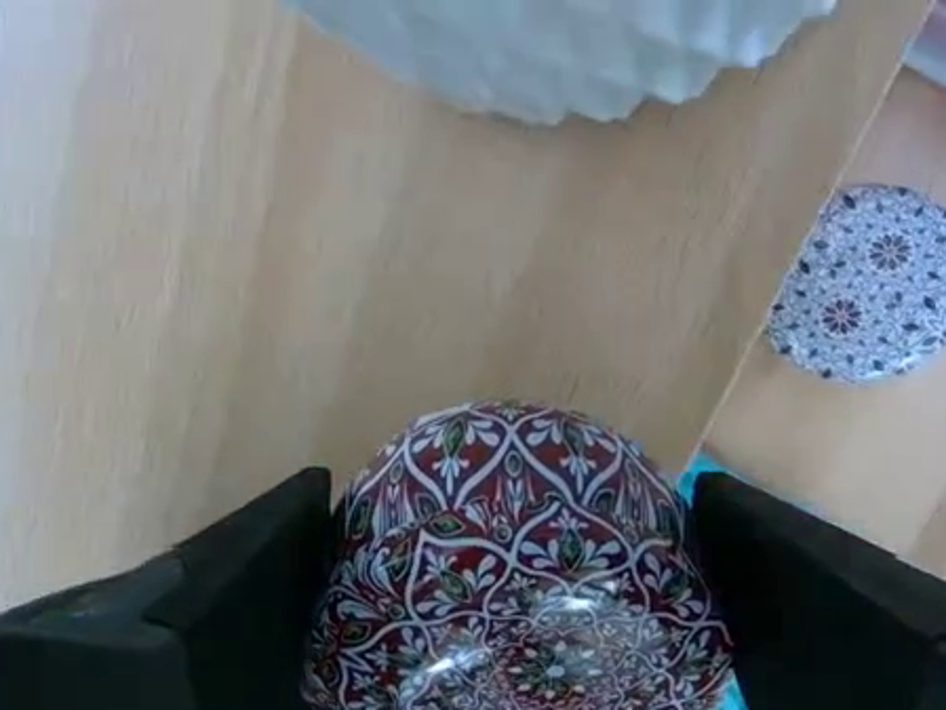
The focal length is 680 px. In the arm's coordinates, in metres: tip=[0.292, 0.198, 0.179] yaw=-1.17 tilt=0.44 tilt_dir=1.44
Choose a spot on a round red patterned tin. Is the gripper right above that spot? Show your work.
Round red patterned tin: at (510, 580)
Where the gripper would land: (515, 505)
Gap right in the image ~ 0.009 m
Gap up in the image ~ 0.001 m
Image right, in the arm's axes = (cos(yaw), sin(yaw)) = (cos(-1.17), sin(-1.17)) = (0.390, -0.921)
Image up, in the arm's axes = (-sin(yaw), cos(yaw)) = (0.921, 0.390)
Move = gap right * image right + gap up * image up = 0.009 * (0.390, -0.921) + 0.001 * (0.921, 0.390) = (0.004, -0.008) m
Target = tip + move = (0.292, 0.198) + (0.004, -0.008) = (0.296, 0.190) m
Length of the move = sqrt(0.004**2 + (-0.008)**2) = 0.009 m
Lined up (within 0.02 m)? 0.009 < 0.02, so yes
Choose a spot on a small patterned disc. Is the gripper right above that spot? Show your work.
Small patterned disc: at (873, 285)
Where the gripper would land: (515, 505)
Gap right in the image ~ 0.073 m
Gap up in the image ~ 0.037 m
Image right, in the arm's axes = (cos(yaw), sin(yaw)) = (cos(-1.17), sin(-1.17)) = (0.390, -0.921)
Image up, in the arm's axes = (-sin(yaw), cos(yaw)) = (0.921, 0.390)
Move = gap right * image right + gap up * image up = 0.073 * (0.390, -0.921) + 0.037 * (0.921, 0.390) = (0.063, -0.053) m
Target = tip + move = (0.292, 0.198) + (0.063, -0.053) = (0.355, 0.145) m
Length of the move = sqrt(0.063**2 + (-0.053)**2) = 0.082 m
Lined up (within 0.02 m)? 0.082 >= 0.02, so no
